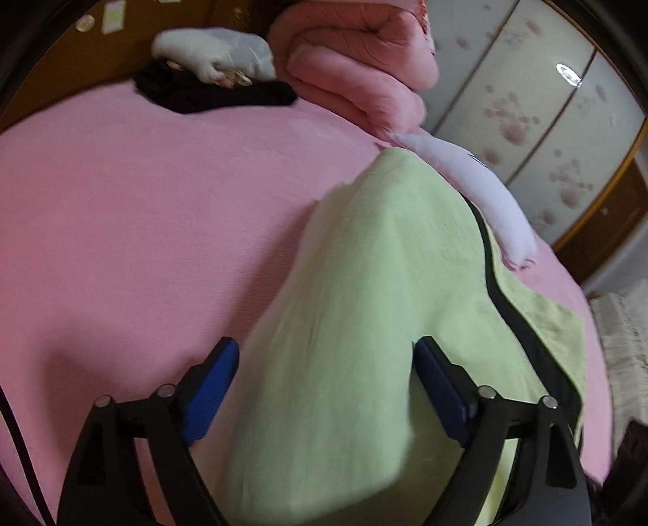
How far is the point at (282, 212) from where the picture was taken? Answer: Roughly 24.7 cm.
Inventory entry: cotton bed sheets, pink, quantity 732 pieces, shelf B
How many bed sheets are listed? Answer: The entry lists 732 pieces.
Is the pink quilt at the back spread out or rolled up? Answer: Folded and rolled up
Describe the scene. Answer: A bed with a pink sheet has a light green cloth with a dark stripe spread over part of it, in front of two black gripper jaws with blue pads. Further back are a rolled pink quilt, a white pillow and a small pile of dark and pale cloth. Behind the bed are pale panels with a reddish floral pattern.
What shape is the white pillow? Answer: It is long and rounded, like a bolster.
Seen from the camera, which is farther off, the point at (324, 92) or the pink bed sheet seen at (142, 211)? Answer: The point at (324, 92).
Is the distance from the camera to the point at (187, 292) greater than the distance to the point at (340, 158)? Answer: No.
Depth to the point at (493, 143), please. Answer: Roughly 134.5 cm.
